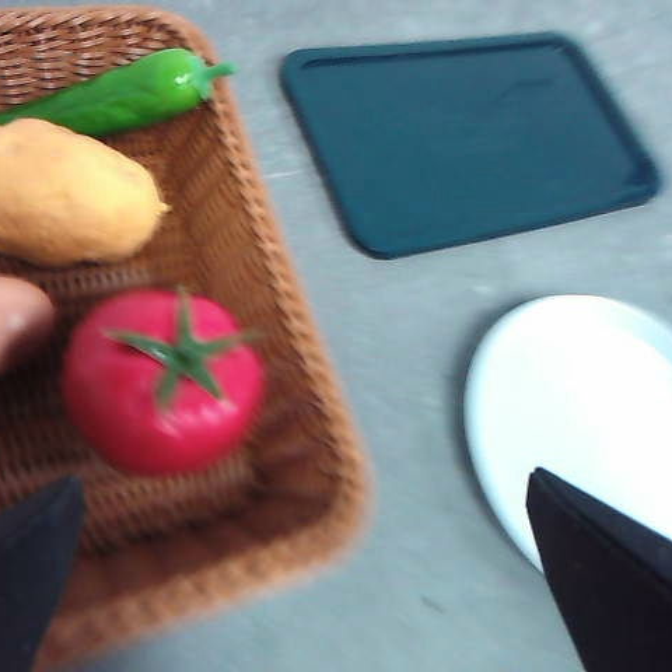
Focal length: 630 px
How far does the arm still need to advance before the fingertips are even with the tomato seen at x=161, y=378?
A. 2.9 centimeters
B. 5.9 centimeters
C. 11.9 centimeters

C

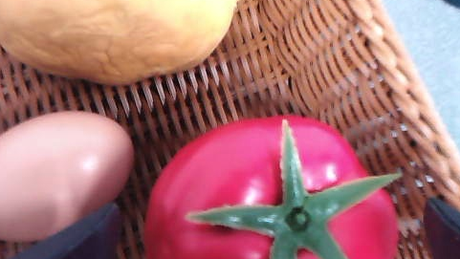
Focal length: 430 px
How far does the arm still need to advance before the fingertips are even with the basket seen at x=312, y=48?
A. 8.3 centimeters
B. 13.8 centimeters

A

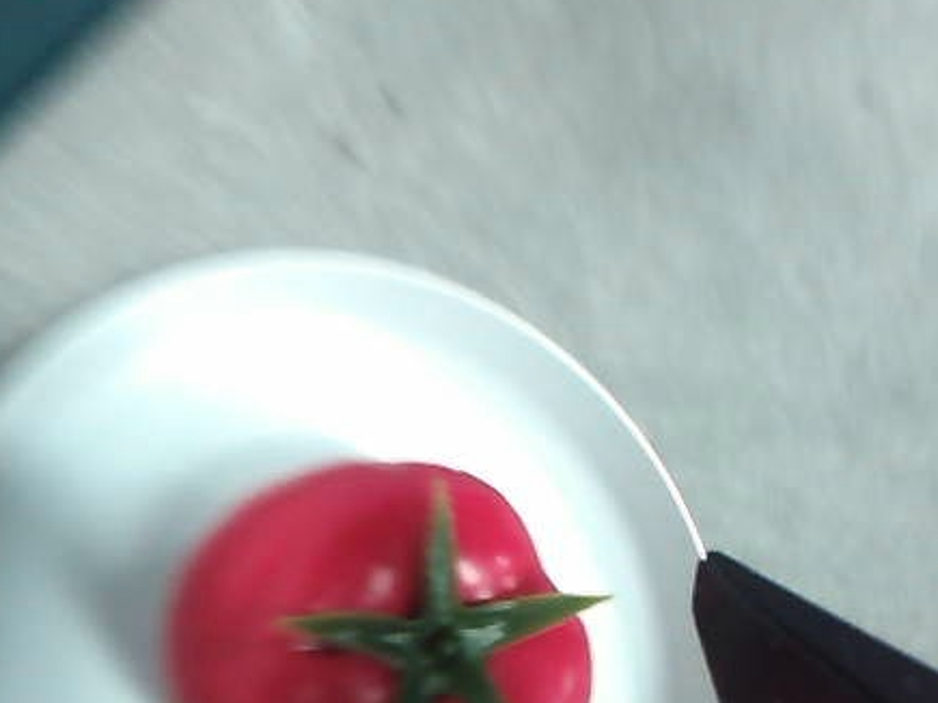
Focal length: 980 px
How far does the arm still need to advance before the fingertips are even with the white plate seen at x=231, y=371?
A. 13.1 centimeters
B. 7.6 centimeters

A

